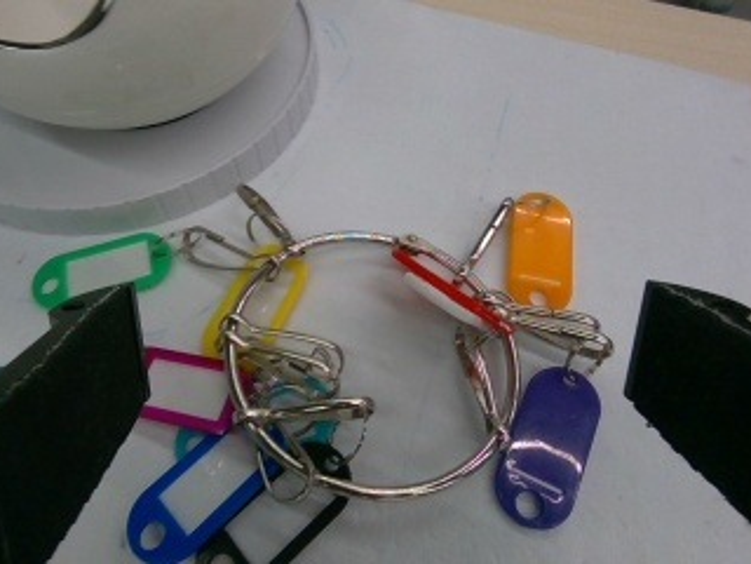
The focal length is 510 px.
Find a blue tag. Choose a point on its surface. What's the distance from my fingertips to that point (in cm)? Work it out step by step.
Where the fingertips would meet: at (370, 311), depth ~ 11.2 cm
Blue tag: at (540, 473), depth ~ 14.0 cm
Forward = object depth - fingertip depth = 14.0 - 11.2 = 2.8 cm
Right of the fingertips ~ 4.9 cm
Down from the fingertips ~ 4.6 cm
Total distance = sqrt(forward**2 + right**2 + down**2) = sqrt(2.8**2 + 4.9**2 + 4.6**2) = 7.3 cm
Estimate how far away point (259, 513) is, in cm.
13.7
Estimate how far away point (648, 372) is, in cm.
8.9
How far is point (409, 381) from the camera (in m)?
0.158
